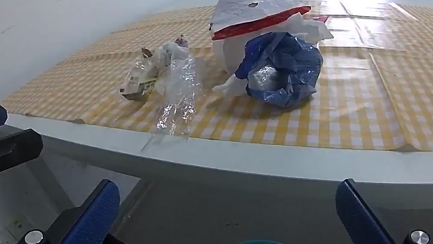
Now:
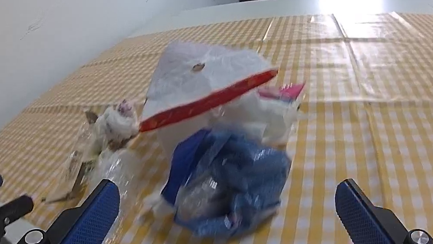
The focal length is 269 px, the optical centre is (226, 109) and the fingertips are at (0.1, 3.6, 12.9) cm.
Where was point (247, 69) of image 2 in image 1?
[289, 6]
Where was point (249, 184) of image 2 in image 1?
[297, 68]
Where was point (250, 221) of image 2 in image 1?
[299, 93]
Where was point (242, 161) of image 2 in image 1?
[294, 51]
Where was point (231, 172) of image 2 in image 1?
[286, 58]
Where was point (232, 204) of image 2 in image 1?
[286, 80]
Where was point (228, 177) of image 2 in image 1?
[284, 62]
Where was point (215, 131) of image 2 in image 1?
[274, 32]
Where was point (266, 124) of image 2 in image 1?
[306, 33]
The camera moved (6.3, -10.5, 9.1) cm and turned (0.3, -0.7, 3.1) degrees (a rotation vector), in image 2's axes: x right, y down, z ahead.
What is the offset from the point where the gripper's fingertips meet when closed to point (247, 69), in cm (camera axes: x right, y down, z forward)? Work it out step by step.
Match in image 1: (289, 6)
Lens distortion: too large to triangulate
Depth by eye ~ 24.8 cm
Right of the camera = (x - centre x) * depth / focal length = (247 - 226) * 24.8 / 269 = 1.9 cm
Down from the camera = (y - centre y) * depth / focal length = (69 - 109) * 24.8 / 269 = -3.7 cm
From the fingertips = (right, down, depth) - fingertips = (1.9, -3.7, 24.8) - (0.1, 3.6, 12.9) = (1.8, -7.3, 11.9) cm
Is that point where the fingertips would close? no
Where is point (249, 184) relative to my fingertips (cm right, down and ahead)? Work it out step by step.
Match in image 1: (297, 68)
Lens distortion: small
Without the rotation = (297, 68) rotated by (-0.3, 0.7, -3.1) degrees = (298, 65)
Parallax in y = 65 - 184 = -119 px
Pixels from centre = 65 - 109 = -44 px
Depth = (focal length * move down - pixels from centre * move ahead) / parallax = (269 * (-10.5) - (-44) * 9.1) / (-119) = (-2824.5 - (-400.4)) / (-119) = -2424.1 / (-119) = 20.4 cm
Right of the camera = (x - centre x) * depth / focal length = (249 - 226) * 20.4 / 269 = 1.7 cm
Down from the camera = (y - centre y) * depth / focal length = (184 - 109) * 20.4 / 269 = 5.7 cm
From the fingertips = (right, down, depth) - fingertips = (1.7, 5.7, 20.4) - (0.1, 3.6, 12.9) = (1.6, 2.1, 7.5) cm
Is that point where the fingertips would close? no
